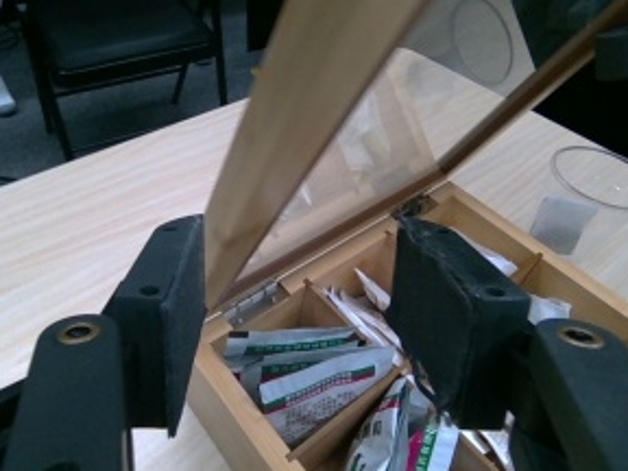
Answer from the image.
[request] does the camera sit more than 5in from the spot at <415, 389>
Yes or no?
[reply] yes
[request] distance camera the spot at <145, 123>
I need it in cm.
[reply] 148.6cm
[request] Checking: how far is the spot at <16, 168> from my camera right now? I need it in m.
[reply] 1.280m
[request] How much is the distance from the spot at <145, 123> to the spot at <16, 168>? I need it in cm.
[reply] 41.2cm
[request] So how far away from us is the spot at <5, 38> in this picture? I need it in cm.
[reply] 172.9cm
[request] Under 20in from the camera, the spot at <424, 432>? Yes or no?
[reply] yes
